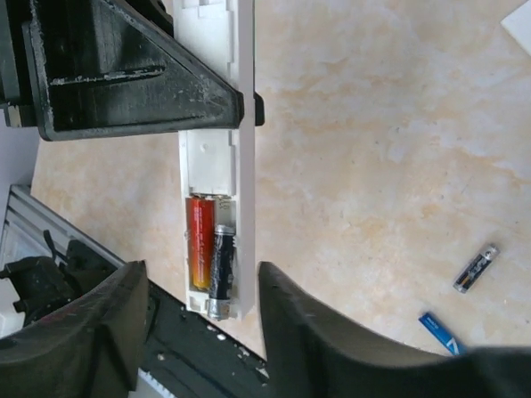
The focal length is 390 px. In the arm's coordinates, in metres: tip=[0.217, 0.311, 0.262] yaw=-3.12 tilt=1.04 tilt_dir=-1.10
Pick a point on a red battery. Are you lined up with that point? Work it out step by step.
Red battery: at (200, 207)
Spot straight below the gripper: (237, 262)
Error right in the image ≈ -0.012 m
Error up in the image ≈ 0.024 m
Image right, in the arm's axes = (cos(yaw), sin(yaw)) = (cos(-3.12), sin(-3.12)) = (-1.000, -0.022)
Image up, in the arm's axes = (-sin(yaw), cos(yaw)) = (0.022, -1.000)
Move = error right * image right + error up * image up = -0.012 * (-1.000, -0.022) + 0.024 * (0.022, -1.000) = (0.013, -0.024) m
Goal = tip + move = (0.217, 0.311) + (0.013, -0.024) = (0.230, 0.287) m
Length of the move = sqrt(0.013^2 + (-0.024)^2) = 0.027 m
Lined up (within 0.02 m)? 0.027 >= 0.02, so no
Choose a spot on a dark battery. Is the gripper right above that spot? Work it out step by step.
Dark battery: at (222, 270)
Spot straight below the gripper: (237, 262)
Error right in the image ≈ -0.006 m
Error up in the image ≈ -0.003 m
Image right, in the arm's axes = (cos(yaw), sin(yaw)) = (cos(-3.12), sin(-3.12)) = (-1.000, -0.022)
Image up, in the arm's axes = (-sin(yaw), cos(yaw)) = (0.022, -1.000)
Move = error right * image right + error up * image up = -0.006 * (-1.000, -0.022) + (-0.003) * (0.022, -1.000) = (0.006, 0.003) m
Goal = tip + move = (0.217, 0.311) + (0.006, 0.003) = (0.223, 0.314) m
Length of the move = sqrt(0.006^2 + 0.003^2) = 0.007 m
Lined up (within 0.02 m)? 0.007 < 0.02, so yes
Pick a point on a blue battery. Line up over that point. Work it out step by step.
Blue battery: at (428, 320)
Spot straight below the gripper: (237, 262)
Error right in the image ≈ 0.051 m
Error up in the image ≈ -0.062 m
Image right, in the arm's axes = (cos(yaw), sin(yaw)) = (cos(-3.12), sin(-3.12)) = (-1.000, -0.022)
Image up, in the arm's axes = (-sin(yaw), cos(yaw)) = (0.022, -1.000)
Move = error right * image right + error up * image up = 0.051 * (-1.000, -0.022) + (-0.062) * (0.022, -1.000) = (-0.052, 0.061) m
Goal = tip + move = (0.217, 0.311) + (-0.052, 0.061) = (0.165, 0.372) m
Length of the move = sqrt((-0.052)^2 + 0.061^2) = 0.080 m
Lined up before the move (within 0.02 m)? 0.080 >= 0.02, so no
